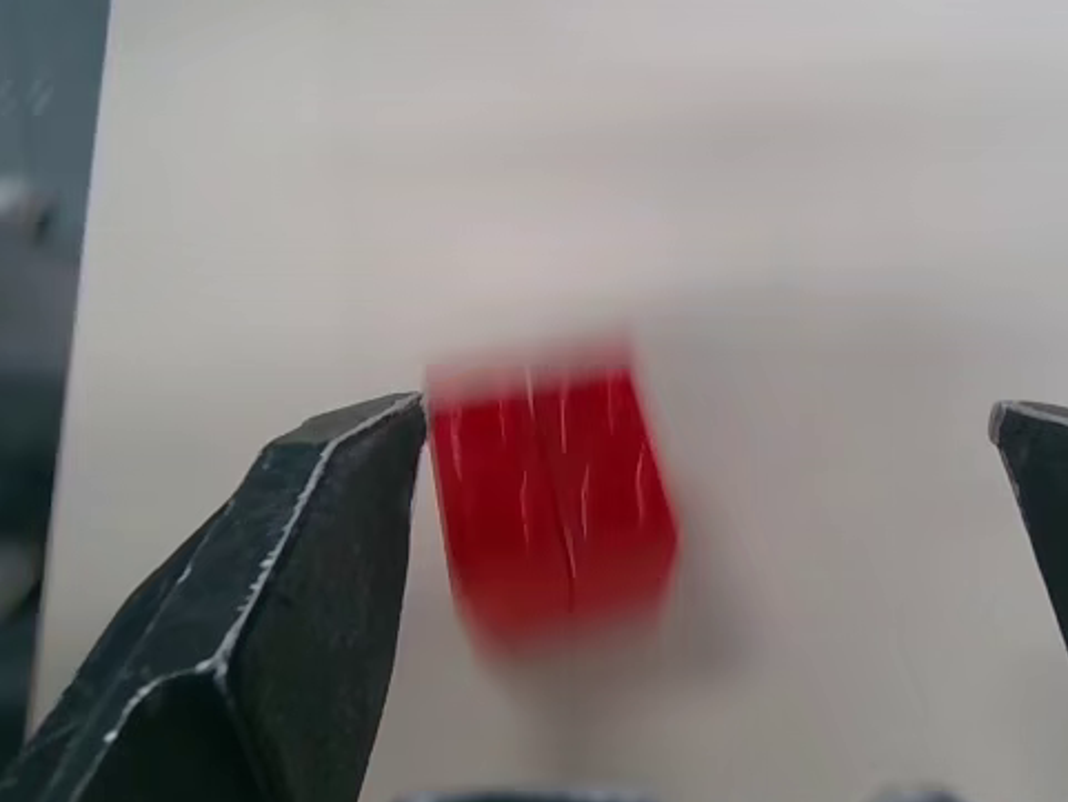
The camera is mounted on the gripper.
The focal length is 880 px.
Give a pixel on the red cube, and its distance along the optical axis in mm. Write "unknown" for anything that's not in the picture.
<549, 503>, 121 millimeters

